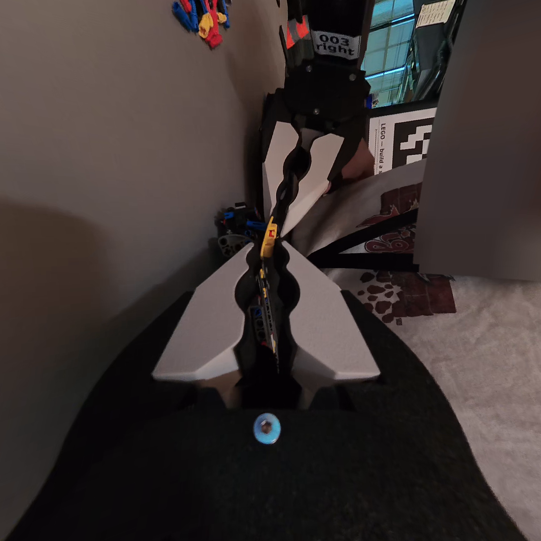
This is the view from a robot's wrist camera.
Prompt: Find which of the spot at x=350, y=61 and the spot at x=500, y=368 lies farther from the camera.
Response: spot at x=350, y=61

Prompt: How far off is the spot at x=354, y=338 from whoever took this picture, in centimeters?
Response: 7.5

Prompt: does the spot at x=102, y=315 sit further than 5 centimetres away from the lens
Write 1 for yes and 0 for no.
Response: 1

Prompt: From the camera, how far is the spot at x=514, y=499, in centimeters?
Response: 12.4

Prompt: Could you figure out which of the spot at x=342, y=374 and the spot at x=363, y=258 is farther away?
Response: spot at x=363, y=258

